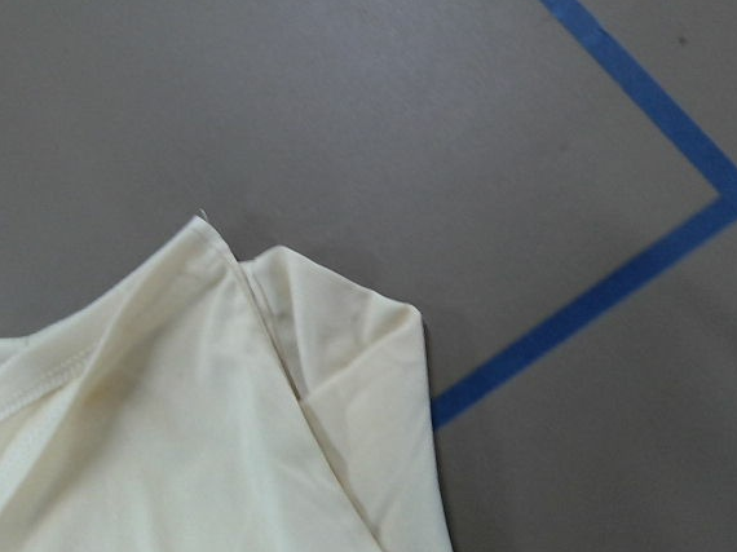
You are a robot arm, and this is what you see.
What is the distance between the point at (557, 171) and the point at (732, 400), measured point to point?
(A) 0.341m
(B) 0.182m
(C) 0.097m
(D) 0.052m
C
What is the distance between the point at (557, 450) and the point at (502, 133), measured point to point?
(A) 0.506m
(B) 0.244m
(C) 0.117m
C
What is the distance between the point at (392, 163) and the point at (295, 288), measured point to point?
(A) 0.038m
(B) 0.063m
B
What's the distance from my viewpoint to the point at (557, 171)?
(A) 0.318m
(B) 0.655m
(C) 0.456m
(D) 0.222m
D
